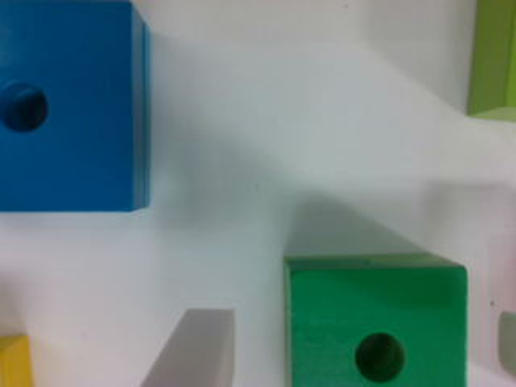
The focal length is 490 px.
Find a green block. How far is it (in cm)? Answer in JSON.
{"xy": [374, 321], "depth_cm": 16.5}
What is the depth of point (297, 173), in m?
0.194
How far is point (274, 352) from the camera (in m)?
0.197
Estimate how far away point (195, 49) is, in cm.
19.0
